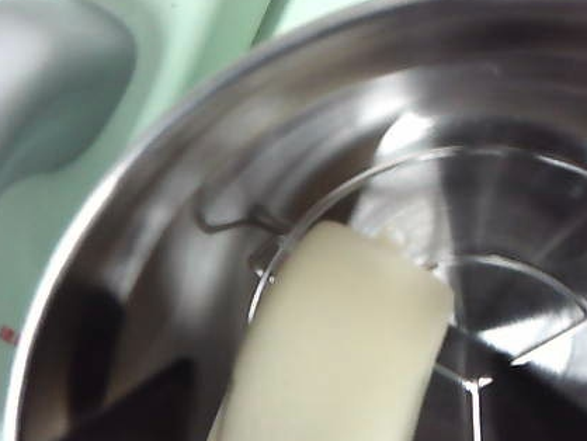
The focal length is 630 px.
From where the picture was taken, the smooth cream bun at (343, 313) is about eleven centimetres away.
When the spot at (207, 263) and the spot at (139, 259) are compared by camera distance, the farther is the spot at (207, 263).
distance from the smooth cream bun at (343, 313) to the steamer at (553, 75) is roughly six centimetres
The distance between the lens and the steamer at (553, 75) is eleven centimetres.
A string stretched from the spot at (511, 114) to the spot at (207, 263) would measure seven centimetres.
